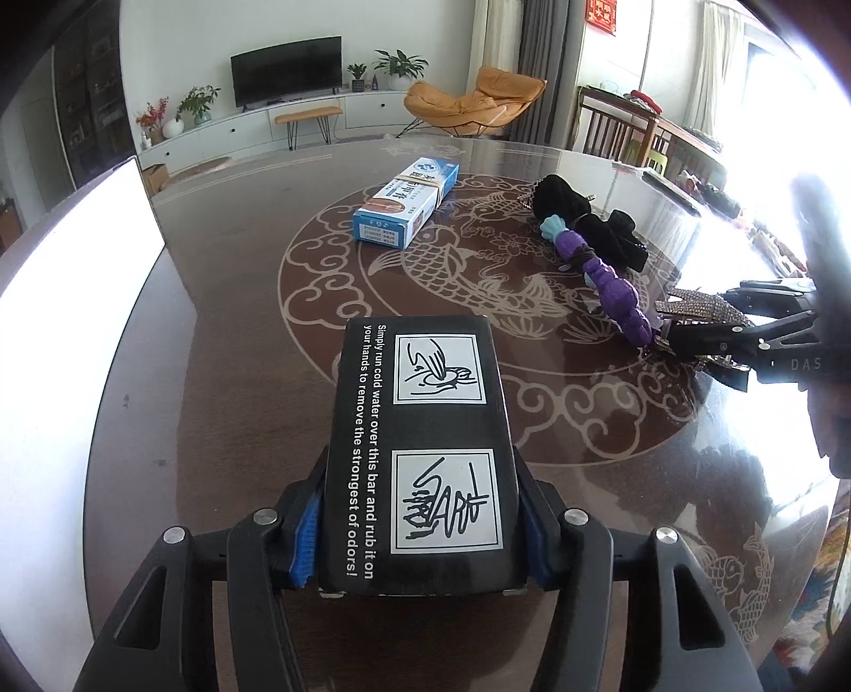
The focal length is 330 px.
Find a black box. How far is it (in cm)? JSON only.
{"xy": [426, 453], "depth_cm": 9.5}
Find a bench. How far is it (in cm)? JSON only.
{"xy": [308, 115], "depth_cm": 171.2}
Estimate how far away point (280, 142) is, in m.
1.938
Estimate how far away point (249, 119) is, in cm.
170.1
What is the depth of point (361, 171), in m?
0.321
